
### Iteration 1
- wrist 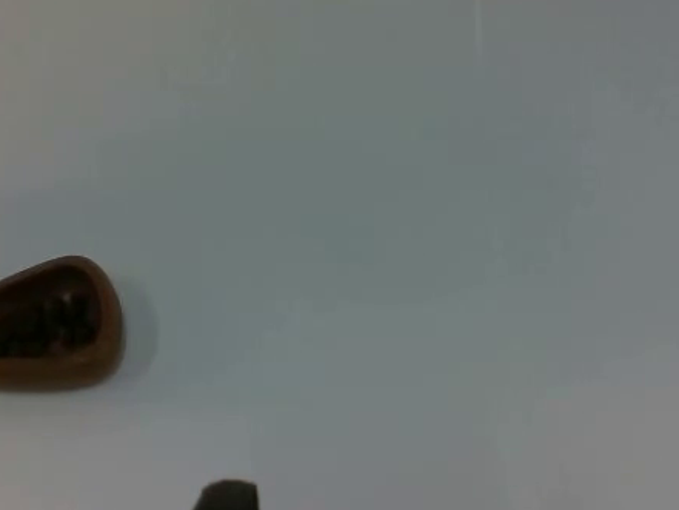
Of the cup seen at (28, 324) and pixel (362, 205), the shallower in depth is the cup seen at (28, 324).
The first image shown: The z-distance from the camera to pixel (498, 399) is 462 millimeters.

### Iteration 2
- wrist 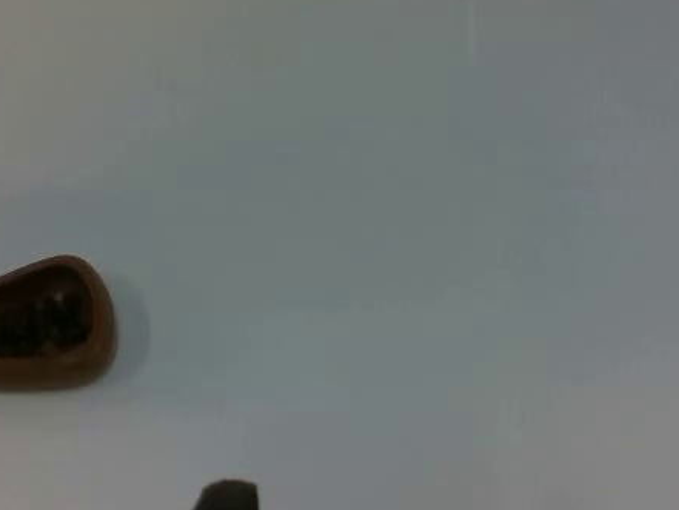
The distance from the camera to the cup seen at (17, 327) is 469 millimeters.
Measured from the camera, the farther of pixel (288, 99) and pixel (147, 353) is pixel (288, 99).
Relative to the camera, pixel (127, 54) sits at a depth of 650 millimeters.
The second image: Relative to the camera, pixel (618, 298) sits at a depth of 509 millimeters.
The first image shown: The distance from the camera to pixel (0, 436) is 444 millimeters.
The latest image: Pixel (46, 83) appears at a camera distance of 627 millimeters.
